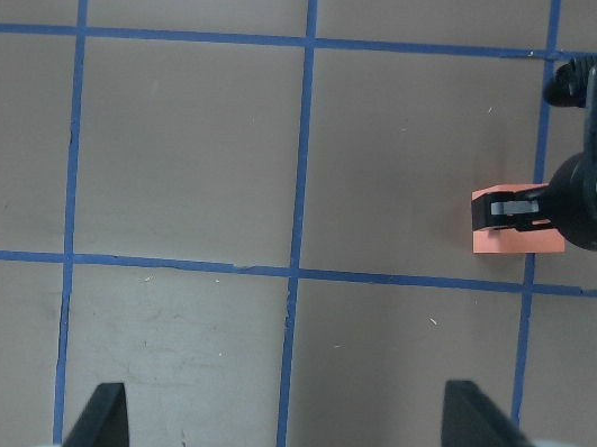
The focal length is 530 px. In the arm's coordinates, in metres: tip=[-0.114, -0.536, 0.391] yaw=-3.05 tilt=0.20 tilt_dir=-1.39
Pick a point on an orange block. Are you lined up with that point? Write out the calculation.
Orange block: pixel (505, 240)
Spot straight below the gripper: (273, 299)
Offset right in the picture: about 0.214 m
Offset up in the picture: about 0.057 m
Picture right, in the arm's axes = (cos(yaw), sin(yaw)) = (cos(-3.05), sin(-3.05)) = (-0.996, -0.091)
Picture up, in the arm's axes = (-sin(yaw), cos(yaw)) = (0.091, -0.996)
Move = offset right * picture right + offset up * picture up = 0.214 * (-0.996, -0.091) + 0.057 * (0.091, -0.996) = (-0.208, -0.076) m
Goal = tip + move = (-0.114, -0.536) + (-0.208, -0.076) = (-0.322, -0.612) m
Distance to move = sqrt((-0.208)^2 + (-0.076)^2) = 0.221 m
Lined up (within 0.02 m)? 0.221 >= 0.02, so no
